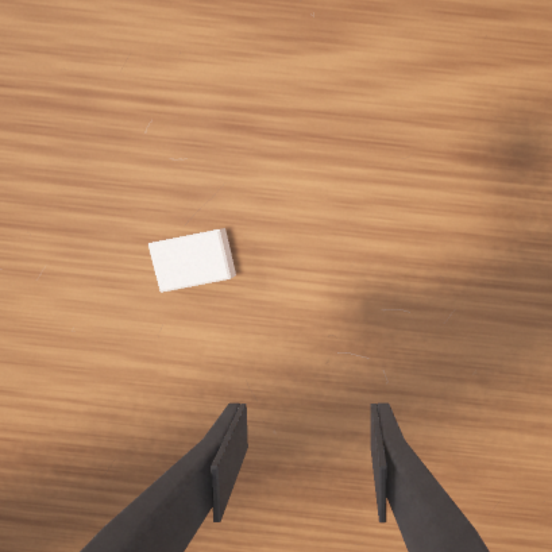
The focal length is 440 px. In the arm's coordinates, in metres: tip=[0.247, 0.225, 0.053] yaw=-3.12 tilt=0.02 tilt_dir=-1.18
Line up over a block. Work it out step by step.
Block: pixel (192, 259)
Spot straight below the gripper: (325, 318)
Error right in the picture ≈ -0.070 m
Error up in the picture ≈ 0.037 m
Picture right, in the arm's axes = (cos(yaw), sin(yaw)) = (cos(-3.12), sin(-3.12)) = (-1.000, -0.022)
Picture up, in the arm's axes = (-sin(yaw), cos(yaw)) = (0.022, -1.000)
Move = error right × picture right + error up × picture up = -0.070 × (-1.000, -0.022) + 0.037 × (0.022, -1.000) = (0.071, -0.035) m
Target = tip + move = (0.247, 0.225) + (0.071, -0.035) = (0.318, 0.190) m
Length of the move = √(0.071² + (-0.035)²) = 0.079 m
Lined up before moving (within 0.02 m)? 0.079 ≥ 0.02, so no
